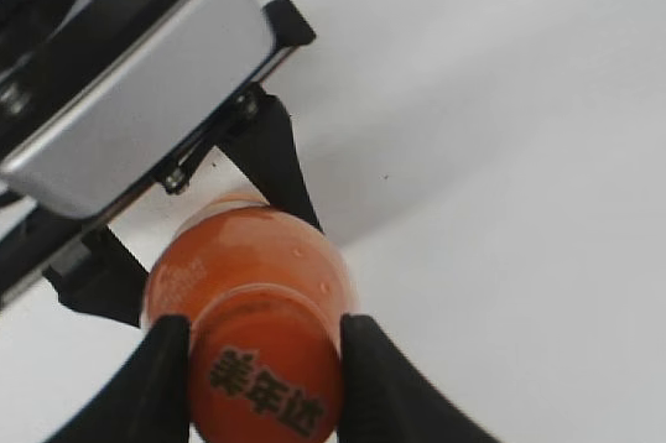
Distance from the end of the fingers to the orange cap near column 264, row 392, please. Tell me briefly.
roughly 1.4 centimetres
